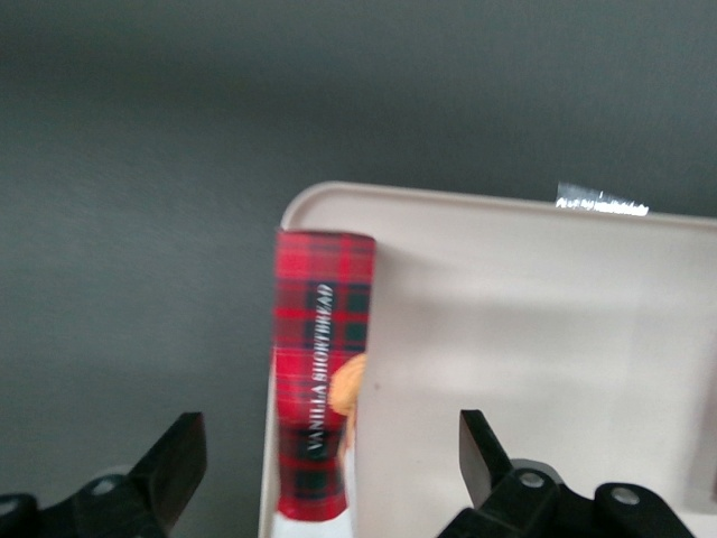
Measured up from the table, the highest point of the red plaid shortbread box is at 0.101 meters.
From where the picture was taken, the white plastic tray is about 0.292 meters away.
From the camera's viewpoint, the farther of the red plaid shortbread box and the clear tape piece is the clear tape piece.
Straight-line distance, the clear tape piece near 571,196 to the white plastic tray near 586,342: 0.098 meters.
